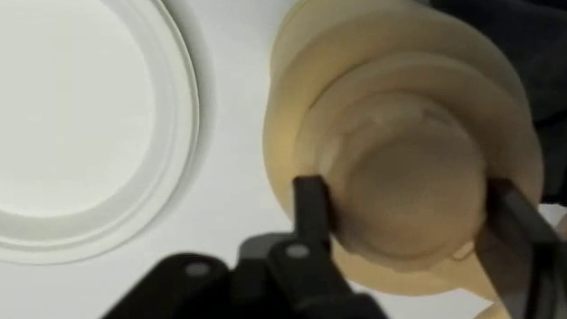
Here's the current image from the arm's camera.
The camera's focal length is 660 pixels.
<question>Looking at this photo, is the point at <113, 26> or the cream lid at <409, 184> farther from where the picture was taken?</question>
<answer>point at <113, 26></answer>
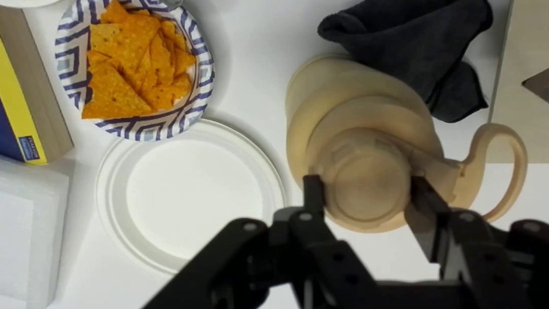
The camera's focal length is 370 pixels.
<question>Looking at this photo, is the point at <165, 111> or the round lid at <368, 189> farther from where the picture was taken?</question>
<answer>point at <165, 111></answer>
